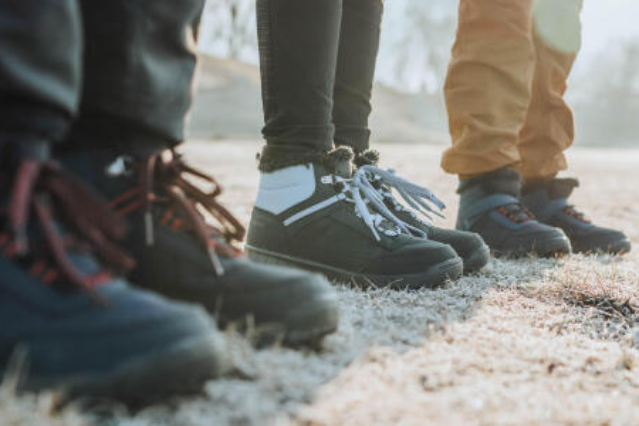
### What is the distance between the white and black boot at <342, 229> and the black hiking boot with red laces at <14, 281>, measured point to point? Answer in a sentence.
The black hiking boot with red laces at <14, 281> lies at a distance from the white and black boot at <342, 229> of about 424 millimeters.

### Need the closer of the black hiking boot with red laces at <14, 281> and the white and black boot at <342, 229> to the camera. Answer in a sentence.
When the black hiking boot with red laces at <14, 281> and the white and black boot at <342, 229> are compared by distance to the camera, the closer is the black hiking boot with red laces.

